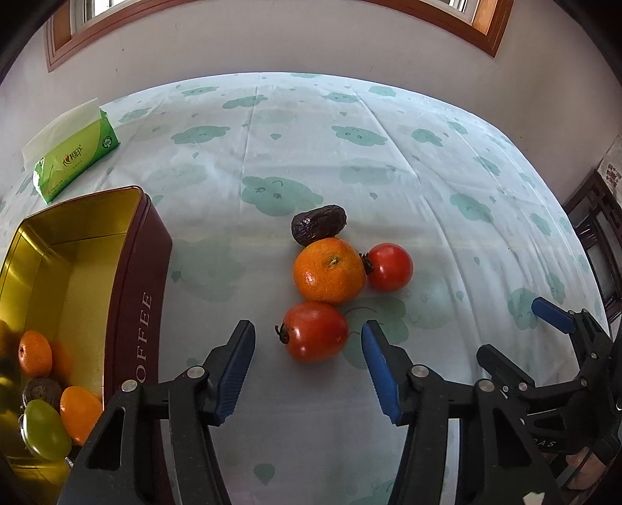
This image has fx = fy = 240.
Camera-to-dark date near x=319, y=224 range? Measure in cm.
~14 centimeters

I'd like the distance from the camera to pixel x=159, y=241. Measure in cm.
~13 centimeters

in the picture how much farther away pixel x=385, y=164 is than the maroon coffee tin near x=136, y=280
Measure in cm.
~13 centimeters

Depth check: is pixel x=462, y=129 in front of the mandarin near x=329, y=270 from the camera's point of view? True or false?
False

What is the distance between the mandarin near x=329, y=270 and the maroon coffee tin near x=136, y=280, measured point to point? Measure in cm.
~10 centimeters

From the viewpoint of this shot, is pixel x=355, y=383 under 30 centimeters away? True or false?
True

Length of the straight line joining the dark date near x=319, y=224 and pixel x=355, y=383? Measure in cm.
~10 centimeters

Is pixel x=437, y=446 more in the foreground than pixel x=446, y=343? True or false?
True

